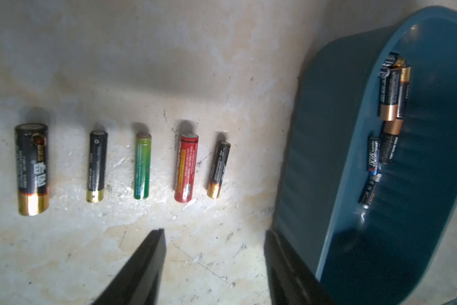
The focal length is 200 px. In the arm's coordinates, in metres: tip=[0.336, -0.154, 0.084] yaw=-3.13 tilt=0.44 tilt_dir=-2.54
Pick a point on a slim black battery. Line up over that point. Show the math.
Slim black battery: at (98, 135)
Going straight down, the gripper lands at: (192, 181)
Gap right in the picture ~ -0.056 m
Gap up in the picture ~ 0.037 m
Picture right, in the arm's axes = (cos(yaw), sin(yaw)) = (cos(-3.13), sin(-3.13)) = (-1.000, -0.012)
Picture up, in the arm's axes = (-sin(yaw), cos(yaw)) = (0.012, -1.000)
Move = gap right * picture right + gap up * picture up = -0.056 * (-1.000, -0.012) + 0.037 * (0.012, -1.000) = (0.056, -0.036) m
Goal = tip + move = (0.336, -0.154) + (0.056, -0.036) = (0.392, -0.190) m
Distance to move = sqrt(0.056**2 + (-0.036)**2) = 0.067 m
Already lined up (within 0.02 m)? 0.067 >= 0.02, so no
